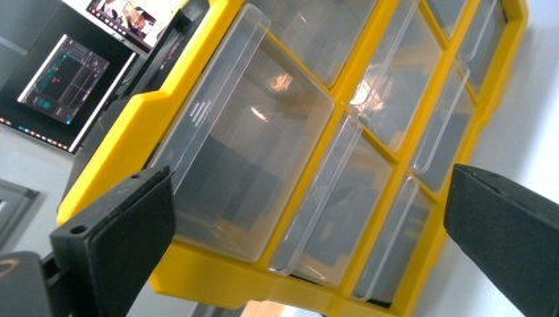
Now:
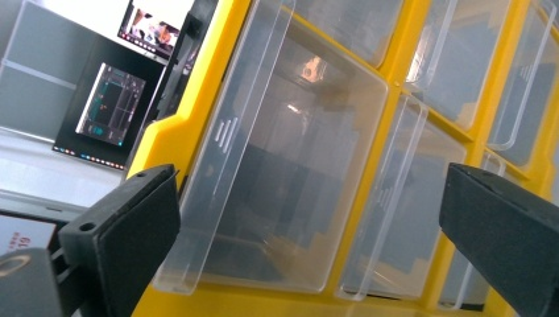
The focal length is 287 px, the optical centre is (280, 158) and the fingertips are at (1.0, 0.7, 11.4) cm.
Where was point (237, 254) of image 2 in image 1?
[190, 224]
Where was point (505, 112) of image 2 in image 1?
[425, 144]
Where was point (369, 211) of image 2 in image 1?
[304, 206]
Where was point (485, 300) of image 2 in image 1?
[393, 299]
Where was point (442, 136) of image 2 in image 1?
[375, 155]
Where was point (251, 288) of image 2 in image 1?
[197, 247]
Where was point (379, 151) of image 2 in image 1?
[319, 155]
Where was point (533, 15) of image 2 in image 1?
[454, 72]
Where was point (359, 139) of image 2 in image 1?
[305, 142]
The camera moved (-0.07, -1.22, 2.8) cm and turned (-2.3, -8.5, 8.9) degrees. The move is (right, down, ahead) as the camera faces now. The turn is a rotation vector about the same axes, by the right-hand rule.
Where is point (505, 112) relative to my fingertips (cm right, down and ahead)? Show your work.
Same point in image 1: (425, 144)
Lens distortion: small
With the camera's turn undone = (425, 144) rotated by (2.3, 8.5, -8.9) degrees = (478, 103)
Shift in x = 478 - 505 = -27 px
Pixels from centre = 478 - 280 = 198 px
Depth = (focal length * move right - pixels from centre * move ahead) / shift = (287 * (-0.07) - 198 * 2.8) / (-27) = (-20.09 - 554.4) / (-27) = -574.49 / (-27) = 21.3 cm
Right of the camera ≈ 16.9 cm
Down from the camera ≈ -3.4 cm
From the fingertips = (right, down, depth) - fingertips = (16.9, -3.4, 21.3) - (1.0, 0.7, 11.4) = (15.9, -4.1, 9.9) cm
Would the fingertips close on that exact spot? no
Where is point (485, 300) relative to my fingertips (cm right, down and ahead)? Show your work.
Same point in image 1: (393, 299)
Lens distortion: small
With the camera's turn undone = (393, 299) rotated by (2.3, 8.5, -8.9) degrees = (464, 272)
Shift in y = 272 - 300 = -28 px
Pixels from centre = 272 - 158 = 114 px
Depth = (focal length * move down - pixels from centre * move ahead) / shift = (287 * (-1.22) - 114 * 2.8) / (-28) = (-350.14 - 319.2) / (-28) = -669.34 / (-28) = 23.9 cm
Right of the camera ≈ 17.3 cm
Down from the camera ≈ 11.9 cm
From the fingertips = (right, down, depth) - fingertips = (17.3, 11.9, 23.9) - (1.0, 0.7, 11.4) = (16.3, 11.2, 12.5) cm
Would the fingertips close on that exact spot? no
